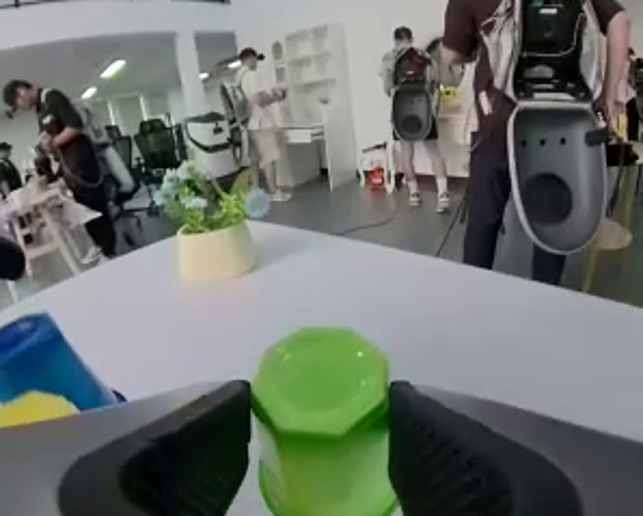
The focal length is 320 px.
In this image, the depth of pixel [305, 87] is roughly 4.0 m.
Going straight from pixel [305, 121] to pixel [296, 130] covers 0.5 m.
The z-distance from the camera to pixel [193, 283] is 0.5 m.
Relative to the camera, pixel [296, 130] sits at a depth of 3.7 m.
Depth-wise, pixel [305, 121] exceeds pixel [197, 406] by 4.1 m.
